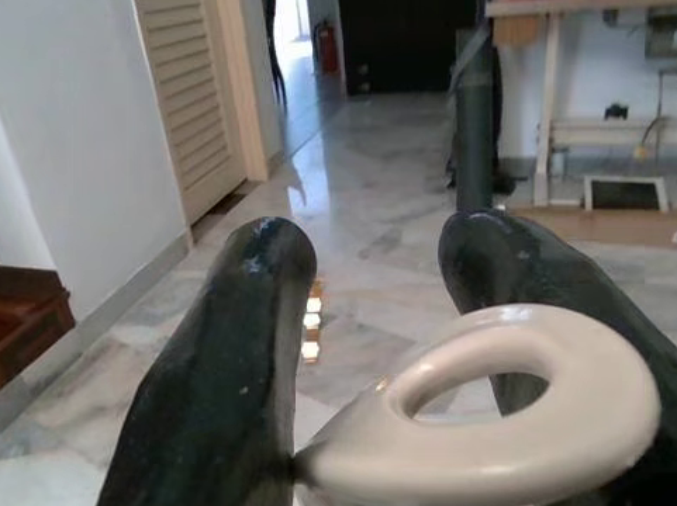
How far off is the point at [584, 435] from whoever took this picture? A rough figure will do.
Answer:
The camera is 7 centimeters from the point at [584, 435].
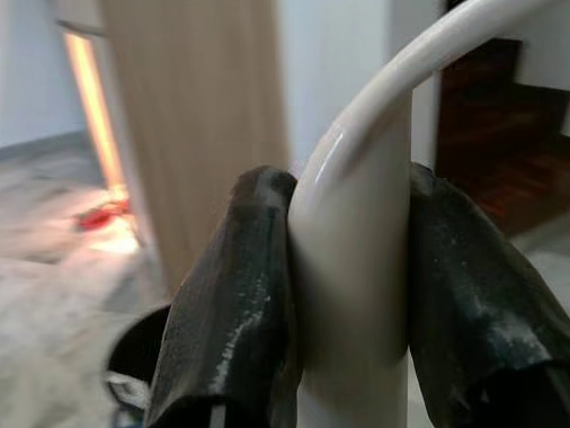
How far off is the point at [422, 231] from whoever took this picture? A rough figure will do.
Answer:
The camera is 7 centimeters from the point at [422, 231].
